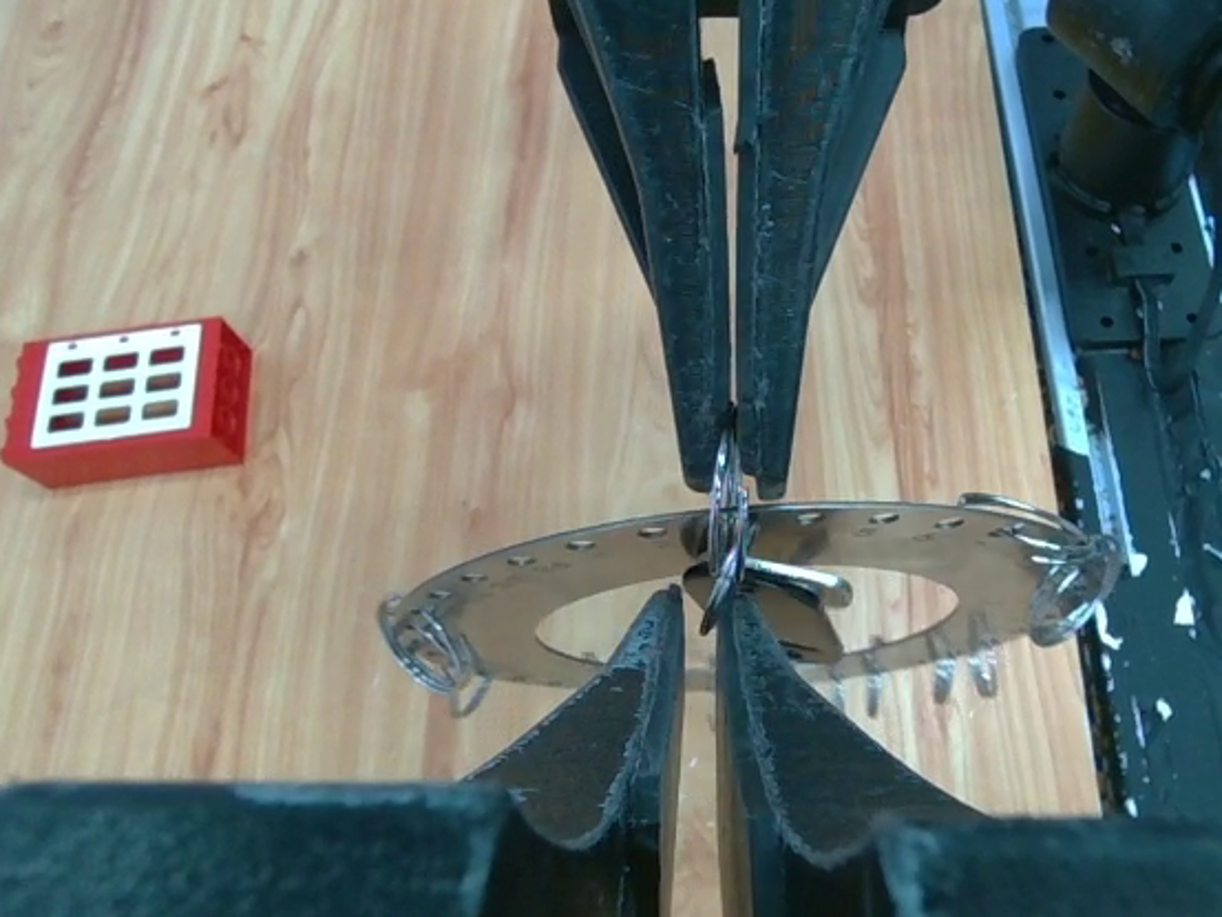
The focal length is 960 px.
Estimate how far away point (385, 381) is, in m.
0.466
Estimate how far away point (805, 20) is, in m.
0.098
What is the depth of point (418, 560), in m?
0.429
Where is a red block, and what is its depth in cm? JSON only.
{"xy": [129, 409], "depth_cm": 43.0}
